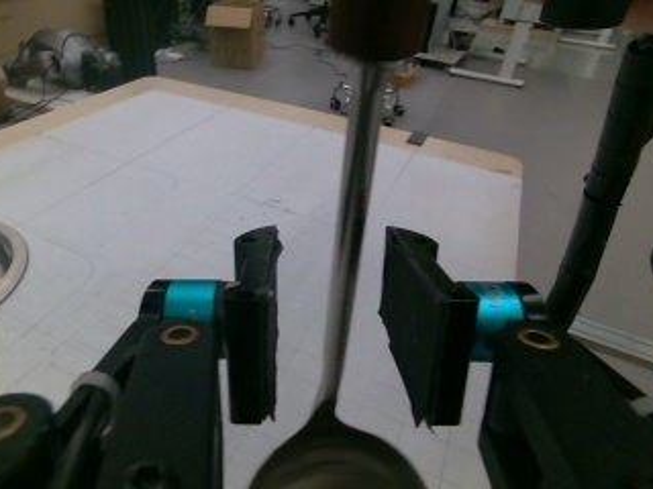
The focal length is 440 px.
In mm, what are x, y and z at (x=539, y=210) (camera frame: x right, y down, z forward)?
(789, -126, 1723)

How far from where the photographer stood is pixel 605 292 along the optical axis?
1457 millimetres

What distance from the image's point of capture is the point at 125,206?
0.373 m

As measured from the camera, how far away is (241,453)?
21.5 centimetres

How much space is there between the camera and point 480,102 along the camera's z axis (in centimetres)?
269.3

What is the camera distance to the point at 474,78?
3.106m

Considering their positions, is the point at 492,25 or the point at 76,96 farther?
the point at 492,25

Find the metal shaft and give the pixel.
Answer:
(352,235)

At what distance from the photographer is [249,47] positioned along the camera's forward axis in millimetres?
2810

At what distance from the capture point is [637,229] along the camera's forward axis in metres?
1.793

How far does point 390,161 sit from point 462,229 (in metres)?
0.134

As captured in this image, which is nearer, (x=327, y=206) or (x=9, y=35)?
(x=327, y=206)

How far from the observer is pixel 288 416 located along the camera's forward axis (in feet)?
0.770

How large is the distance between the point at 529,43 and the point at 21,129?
392.1 cm

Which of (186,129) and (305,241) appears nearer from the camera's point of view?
(305,241)

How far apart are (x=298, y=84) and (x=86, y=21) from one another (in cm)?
145.2

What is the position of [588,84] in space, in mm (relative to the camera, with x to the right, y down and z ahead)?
(1833, -1128, 3269)

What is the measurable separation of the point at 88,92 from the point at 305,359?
2.497 metres
